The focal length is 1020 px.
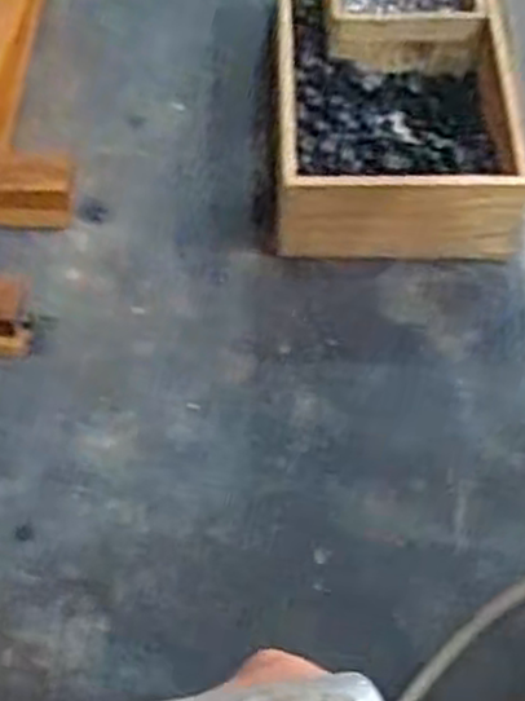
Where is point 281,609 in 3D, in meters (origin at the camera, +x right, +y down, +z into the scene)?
(0.013, 0.181, 0.698)

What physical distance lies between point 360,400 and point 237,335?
11.6 centimetres

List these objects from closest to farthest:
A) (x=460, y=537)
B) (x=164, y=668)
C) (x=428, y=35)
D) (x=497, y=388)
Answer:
(x=164, y=668), (x=460, y=537), (x=497, y=388), (x=428, y=35)

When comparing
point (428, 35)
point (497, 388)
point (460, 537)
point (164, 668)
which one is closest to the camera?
point (164, 668)

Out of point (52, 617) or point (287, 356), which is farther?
point (287, 356)

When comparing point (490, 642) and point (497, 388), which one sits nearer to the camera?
point (490, 642)

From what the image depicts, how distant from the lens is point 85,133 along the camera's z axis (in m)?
0.962

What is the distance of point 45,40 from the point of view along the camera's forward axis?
104.2 centimetres

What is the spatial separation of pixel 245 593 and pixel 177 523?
0.241 ft

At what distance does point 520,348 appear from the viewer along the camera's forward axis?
0.865 meters

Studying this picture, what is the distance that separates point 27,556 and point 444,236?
441mm

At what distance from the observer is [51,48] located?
103.8 cm

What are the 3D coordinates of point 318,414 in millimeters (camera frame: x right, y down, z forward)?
(43, 52, 811)

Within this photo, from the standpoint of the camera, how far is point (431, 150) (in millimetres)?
961

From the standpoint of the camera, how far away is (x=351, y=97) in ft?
3.302

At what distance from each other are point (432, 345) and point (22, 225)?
36.5cm

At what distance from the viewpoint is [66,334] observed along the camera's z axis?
0.836m

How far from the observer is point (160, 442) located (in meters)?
0.782

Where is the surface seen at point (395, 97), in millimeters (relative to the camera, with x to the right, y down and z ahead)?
(118, -228, 1012)

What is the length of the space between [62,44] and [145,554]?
1.850 feet

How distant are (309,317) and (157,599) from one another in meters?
0.292

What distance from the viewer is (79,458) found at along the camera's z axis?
0.770m
